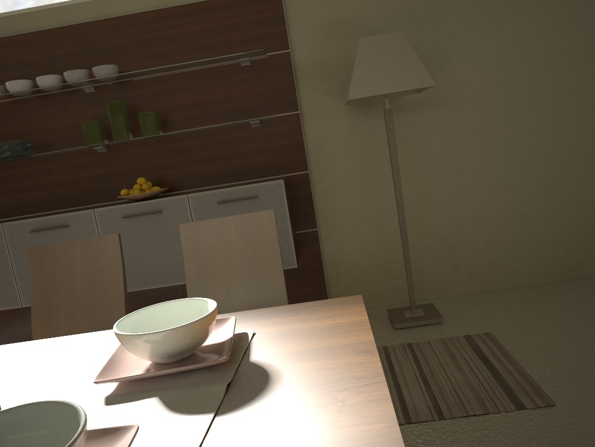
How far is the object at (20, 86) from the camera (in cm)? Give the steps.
Opposite edges: (5, 86), (33, 82)
True size: about 18.1 cm
Size in pixels = sqrt((33 - 5)^2 + (86 - 82)^2) = 28 px
Focal length: about 520 px
Distance from the camera = focal length * true size / size in pixels = 520 * 18.1 / 28 = 336.1 cm
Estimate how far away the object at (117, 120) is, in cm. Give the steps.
Opposite edges: (115, 100), (123, 140)
True size: about 26.6 cm
Size in pixels = sqrt((123 - 115)^2 + (140 - 100)^2) = 41 px
Distance from the camera = focal length * true size / size in pixels = 520 * 26.6 / 41 = 337.4 cm
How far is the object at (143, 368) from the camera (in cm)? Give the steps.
Opposite edges: (96, 376), (233, 339)
True size: about 32.6 cm
Size in pixels = sqrt((233 - 96)^2 + (376 - 339)^2) = 142 px
Distance from the camera = focal length * true size / size in pixels = 520 * 32.6 / 142 = 119.4 cm
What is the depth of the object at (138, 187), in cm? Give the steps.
Opposite edges: (120, 194), (160, 187)
True size: about 27.0 cm
Size in pixels = sqrt((160 - 120)^2 + (194 - 187)^2) = 41 px
Distance from the camera = focal length * true size / size in pixels = 520 * 27.0 / 41 = 342.4 cm
